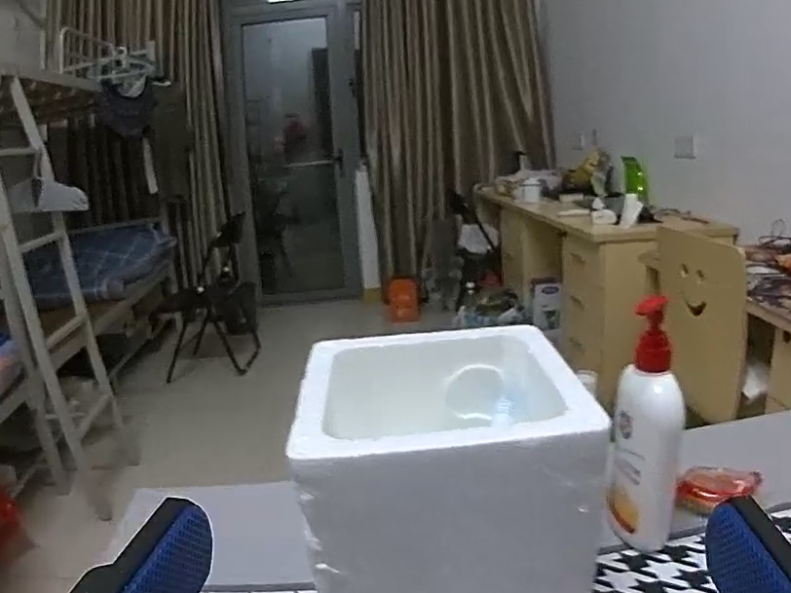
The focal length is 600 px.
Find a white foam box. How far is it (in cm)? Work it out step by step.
Location: (453, 477)
Endpoints: (299, 505), (605, 475)
Apparent span = √((605 - 299)² + (505 - 475)²) = 307 px
Actual span ≈ 16.7 cm
Distance = focal length · actual span / apparent span = 600 · 16.7 / 307 = 32.6 cm
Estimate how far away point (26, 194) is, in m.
1.605
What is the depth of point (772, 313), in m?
1.030
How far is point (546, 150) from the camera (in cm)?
384.2
